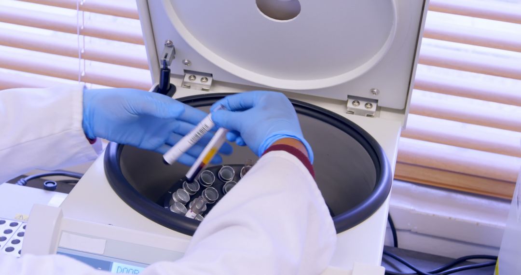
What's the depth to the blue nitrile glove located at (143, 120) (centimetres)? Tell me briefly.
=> Roughly 101.7cm from the viewpoint.
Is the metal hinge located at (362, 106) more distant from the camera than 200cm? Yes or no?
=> No.
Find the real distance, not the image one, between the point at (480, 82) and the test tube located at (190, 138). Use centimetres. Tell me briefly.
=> About 49.4cm apart.
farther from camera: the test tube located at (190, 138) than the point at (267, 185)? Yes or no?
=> Yes.
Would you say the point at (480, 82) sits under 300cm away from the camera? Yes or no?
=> Yes.
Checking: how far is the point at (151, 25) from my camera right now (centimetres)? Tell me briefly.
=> Estimated at 104.2cm.
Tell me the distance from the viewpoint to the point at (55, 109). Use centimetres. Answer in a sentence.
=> It's about 94.8cm away.
